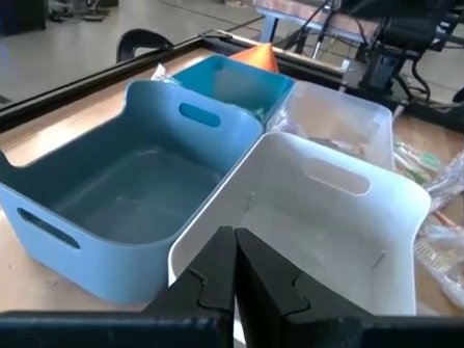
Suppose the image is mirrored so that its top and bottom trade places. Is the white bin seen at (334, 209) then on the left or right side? Right.
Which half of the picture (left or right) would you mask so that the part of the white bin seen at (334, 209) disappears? Right.
